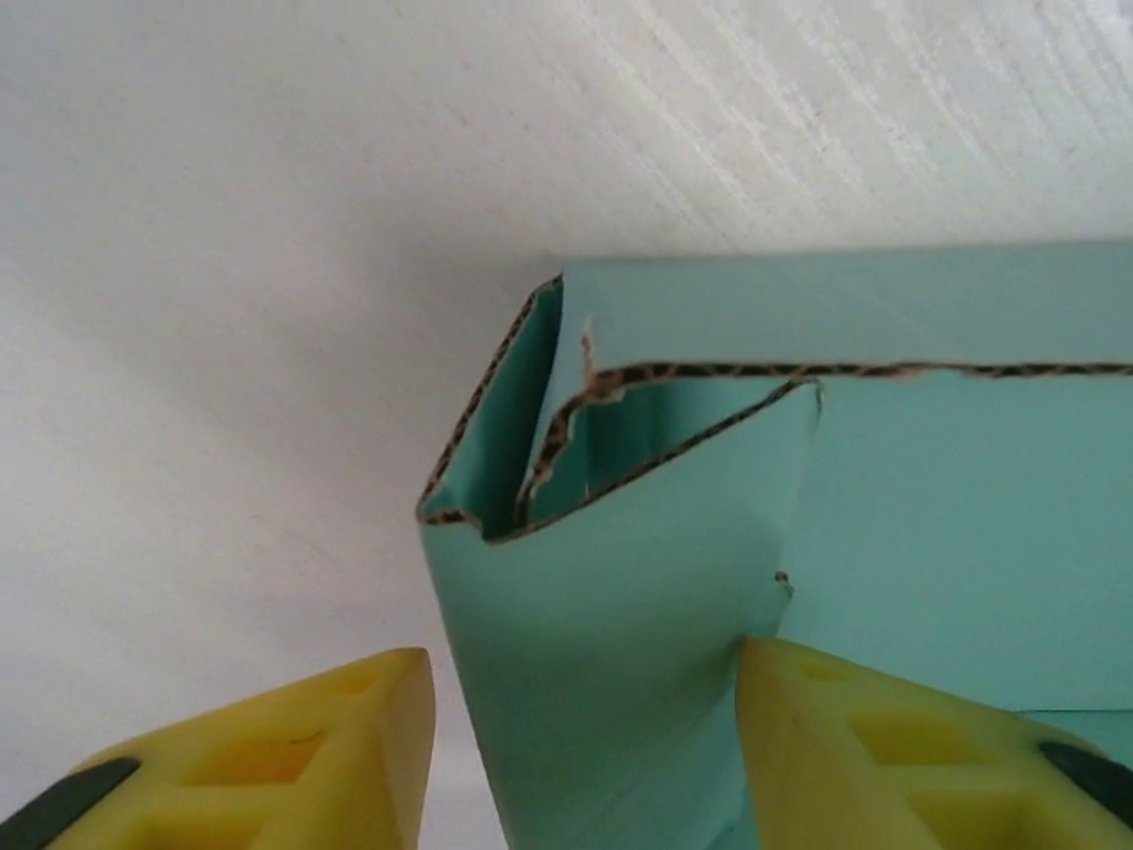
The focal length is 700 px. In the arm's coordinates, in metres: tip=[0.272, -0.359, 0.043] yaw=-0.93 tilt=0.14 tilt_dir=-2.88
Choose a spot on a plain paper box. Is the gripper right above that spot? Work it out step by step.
Plain paper box: at (956, 459)
Where the gripper would land: (585, 502)
Error right in the picture ~ 0.062 m
Error up in the picture ~ 0.010 m
Picture right, in the arm's axes = (cos(yaw), sin(yaw)) = (cos(-0.93), sin(-0.93)) = (0.598, -0.802)
Picture up, in the arm's axes = (-sin(yaw), cos(yaw)) = (0.802, 0.598)
Move = error right * picture right + error up * picture up = 0.062 * (0.598, -0.802) + 0.010 * (0.802, 0.598) = (0.045, -0.044) m
Target = tip + move = (0.272, -0.359) + (0.045, -0.044) = (0.317, -0.403) m
Distance to move = sqrt(0.045**2 + (-0.044)**2) = 0.063 m
Lined up (within 0.02 m)? 0.063 >= 0.02, so no
